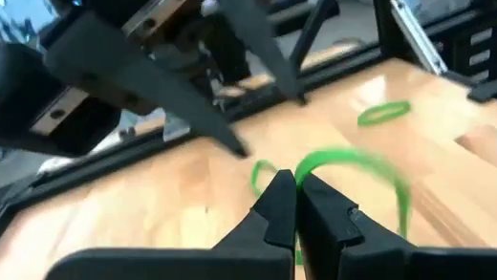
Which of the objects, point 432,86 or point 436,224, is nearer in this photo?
point 436,224

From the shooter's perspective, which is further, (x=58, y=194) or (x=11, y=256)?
(x=58, y=194)

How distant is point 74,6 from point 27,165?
359.1cm

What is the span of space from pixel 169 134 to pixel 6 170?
3429 millimetres

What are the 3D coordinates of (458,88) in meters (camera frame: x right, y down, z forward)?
(0.294, -0.072, 0.409)

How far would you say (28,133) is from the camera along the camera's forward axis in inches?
5.89

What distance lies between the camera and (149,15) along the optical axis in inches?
5.55

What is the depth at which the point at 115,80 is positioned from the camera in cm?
12.5

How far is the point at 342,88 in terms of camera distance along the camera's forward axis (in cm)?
52.0

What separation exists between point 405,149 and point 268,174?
0.169 meters

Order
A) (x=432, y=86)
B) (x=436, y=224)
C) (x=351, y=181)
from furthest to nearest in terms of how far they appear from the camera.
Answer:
(x=432, y=86) → (x=351, y=181) → (x=436, y=224)

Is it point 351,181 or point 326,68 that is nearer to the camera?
point 351,181

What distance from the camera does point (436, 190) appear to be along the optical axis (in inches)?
11.43

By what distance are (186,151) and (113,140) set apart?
0.209m

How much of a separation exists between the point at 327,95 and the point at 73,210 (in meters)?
0.445

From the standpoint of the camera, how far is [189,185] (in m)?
0.444

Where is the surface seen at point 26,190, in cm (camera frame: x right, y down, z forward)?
(-39.2, 8.9, 57.0)

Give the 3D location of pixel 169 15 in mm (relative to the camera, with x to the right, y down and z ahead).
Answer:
(-37, -60, 149)

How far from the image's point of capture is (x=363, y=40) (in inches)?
24.57

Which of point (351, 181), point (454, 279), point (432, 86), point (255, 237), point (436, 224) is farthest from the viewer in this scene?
point (432, 86)

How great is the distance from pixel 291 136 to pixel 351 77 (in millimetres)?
186

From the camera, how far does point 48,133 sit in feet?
0.519

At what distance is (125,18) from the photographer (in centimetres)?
14.0
